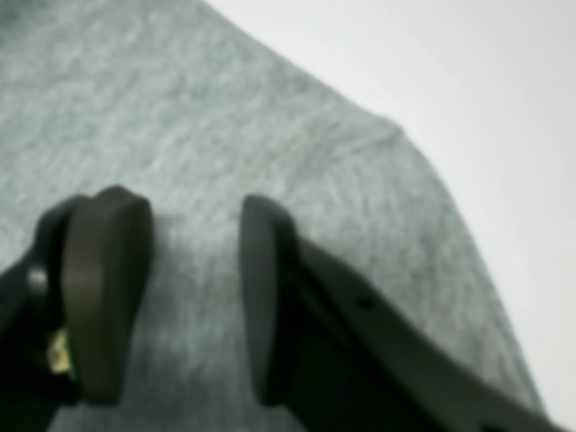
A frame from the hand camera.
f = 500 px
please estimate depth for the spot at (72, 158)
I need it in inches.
4.6
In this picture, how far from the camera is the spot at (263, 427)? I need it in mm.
101
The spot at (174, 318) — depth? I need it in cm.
10.6
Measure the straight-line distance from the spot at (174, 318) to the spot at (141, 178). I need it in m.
0.034
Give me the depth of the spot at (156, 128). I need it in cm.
11.8
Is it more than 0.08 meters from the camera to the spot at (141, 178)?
Yep
